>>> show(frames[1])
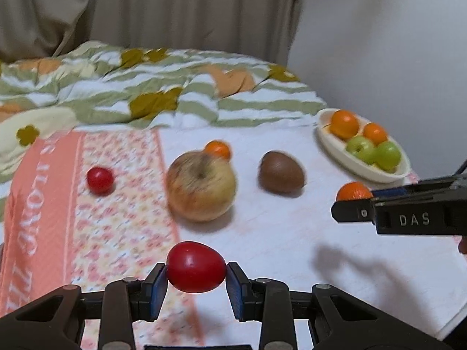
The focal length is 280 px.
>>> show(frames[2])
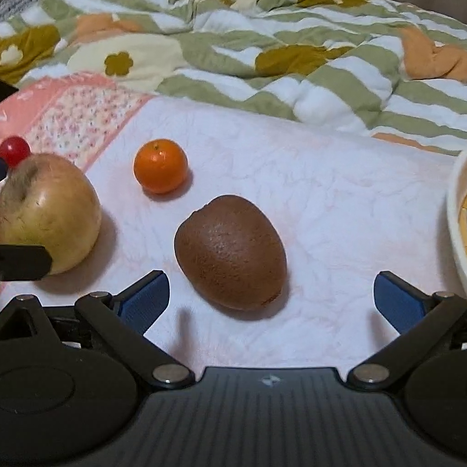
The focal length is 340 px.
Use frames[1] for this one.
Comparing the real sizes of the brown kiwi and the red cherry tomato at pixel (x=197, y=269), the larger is the brown kiwi.
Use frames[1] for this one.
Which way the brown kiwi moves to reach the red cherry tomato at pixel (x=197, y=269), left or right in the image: left.
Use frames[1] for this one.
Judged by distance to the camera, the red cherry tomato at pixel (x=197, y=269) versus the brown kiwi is closer.
